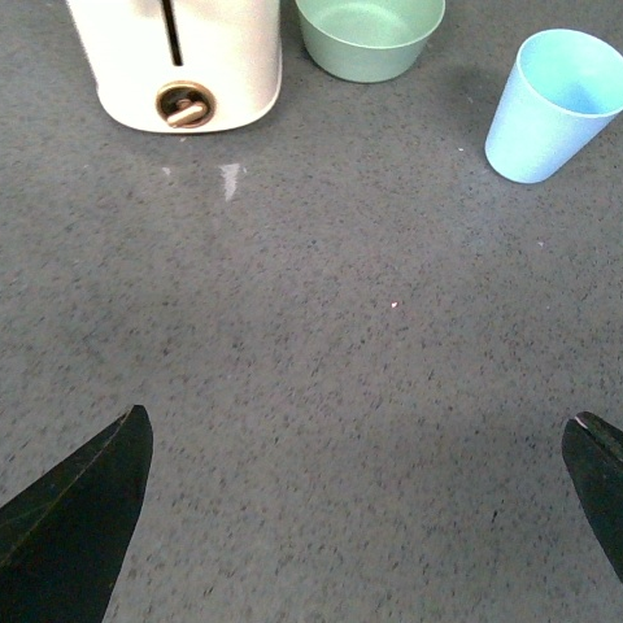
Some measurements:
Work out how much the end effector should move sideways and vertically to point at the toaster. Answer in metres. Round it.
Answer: 0.09 metres left and 0.05 metres up
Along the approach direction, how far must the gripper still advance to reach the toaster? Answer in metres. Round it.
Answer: 0.28 metres
